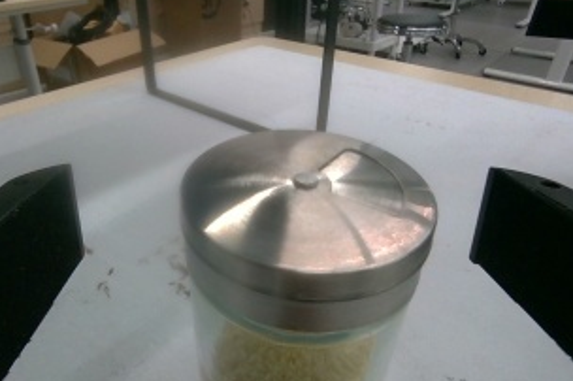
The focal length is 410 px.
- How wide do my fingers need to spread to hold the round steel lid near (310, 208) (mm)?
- Close to 46 mm.
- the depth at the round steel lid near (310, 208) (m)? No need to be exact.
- It's about 0.07 m away.
